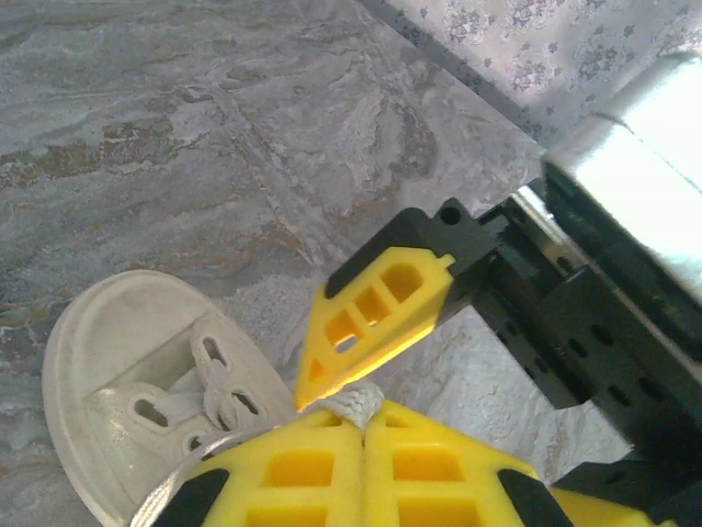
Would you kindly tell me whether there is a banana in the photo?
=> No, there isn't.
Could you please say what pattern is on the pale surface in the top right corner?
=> It has a floral pattern in greyish tones.
Which of the shoe at (132, 383) and the surface at (666, 281) is at the front, depth-wise?
=> Should be the surface at (666, 281).
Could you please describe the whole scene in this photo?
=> A yellow and black gripper holds a white lace near its fingertips, beside a pale lace-up shoe. The shoe rests on a grey, stone-like floor. A patterned surface and a shiny, silvery part of the equipment are visible on the right.
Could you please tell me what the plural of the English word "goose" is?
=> The plural of "goose" is "geese".
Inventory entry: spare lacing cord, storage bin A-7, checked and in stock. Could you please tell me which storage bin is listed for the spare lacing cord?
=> The spare lacing cord is listed in storage bin A-7.
